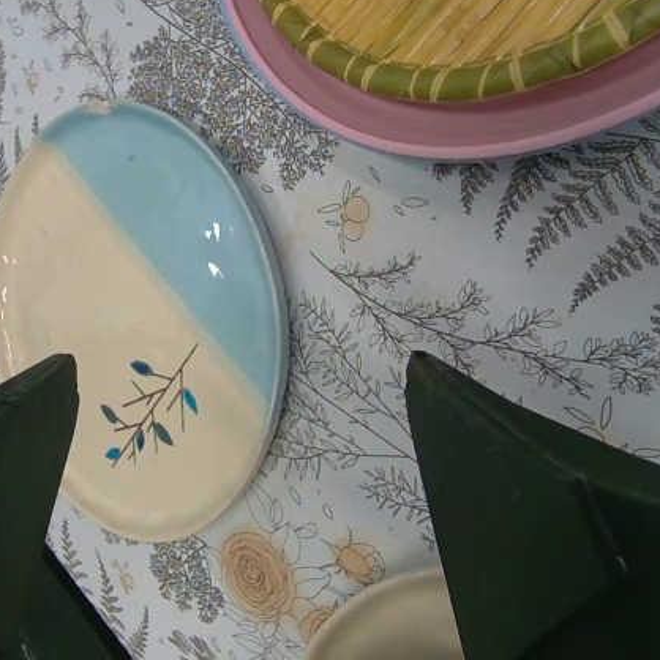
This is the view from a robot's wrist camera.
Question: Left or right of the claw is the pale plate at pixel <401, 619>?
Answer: Right.

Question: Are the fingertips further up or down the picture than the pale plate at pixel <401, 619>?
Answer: Up.

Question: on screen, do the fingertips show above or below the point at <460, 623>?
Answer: Above.

